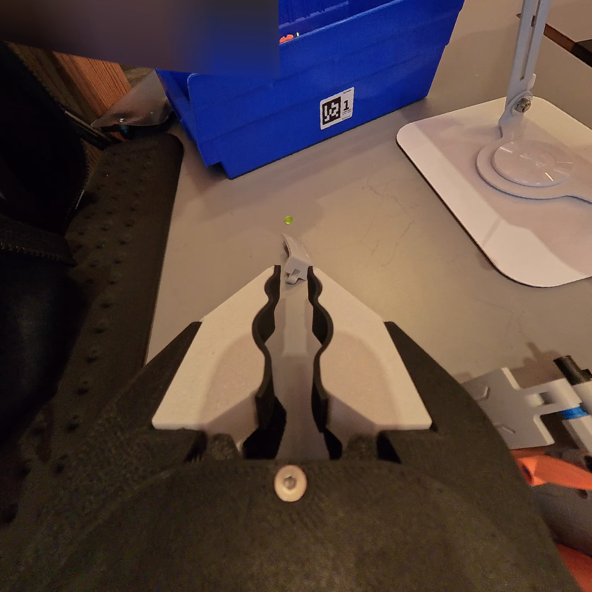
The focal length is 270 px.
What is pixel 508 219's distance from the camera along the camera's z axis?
22.8 cm

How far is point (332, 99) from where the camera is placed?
277mm

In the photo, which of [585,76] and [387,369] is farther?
[585,76]

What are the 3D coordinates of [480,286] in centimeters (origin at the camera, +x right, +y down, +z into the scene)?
(13.9, -0.7, 20.6)

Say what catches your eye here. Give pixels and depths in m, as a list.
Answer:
- grey table (374, 251): 0.233 m
- square marker sticker (337, 109): 0.289 m
- pole (531, 30): 0.224 m
- tiny green stud (288, 220): 0.262 m

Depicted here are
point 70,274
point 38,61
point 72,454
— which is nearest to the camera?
point 72,454

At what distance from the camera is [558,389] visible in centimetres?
8.3

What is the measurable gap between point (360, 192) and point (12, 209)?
0.30m

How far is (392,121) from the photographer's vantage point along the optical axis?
1.050 ft

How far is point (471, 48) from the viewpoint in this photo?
14.94 inches

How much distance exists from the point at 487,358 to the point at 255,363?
6.78 inches

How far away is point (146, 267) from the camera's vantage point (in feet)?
0.78

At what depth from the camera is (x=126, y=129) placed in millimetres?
353

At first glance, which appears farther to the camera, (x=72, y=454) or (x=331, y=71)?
(x=331, y=71)

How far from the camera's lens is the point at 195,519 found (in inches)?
1.77

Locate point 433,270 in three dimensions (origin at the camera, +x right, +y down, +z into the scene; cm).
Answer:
(10.9, -2.1, 21.7)

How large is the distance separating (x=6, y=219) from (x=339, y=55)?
0.29 metres

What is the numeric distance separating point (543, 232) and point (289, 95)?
24.6 centimetres
